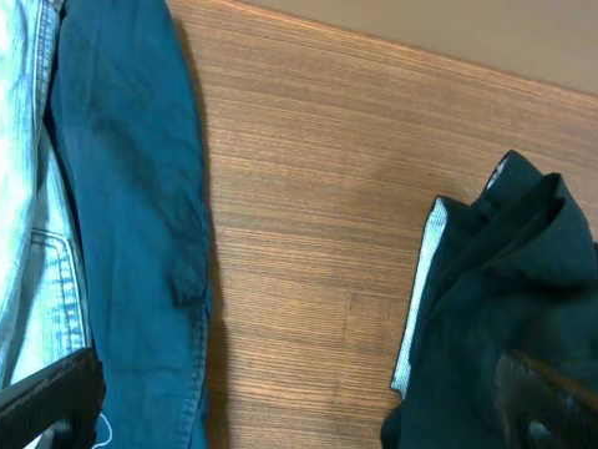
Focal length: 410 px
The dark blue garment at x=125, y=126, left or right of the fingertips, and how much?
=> Best guess: 14.3 centimeters to the left.
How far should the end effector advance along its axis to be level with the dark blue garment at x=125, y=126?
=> Looks like 25.6 centimeters.
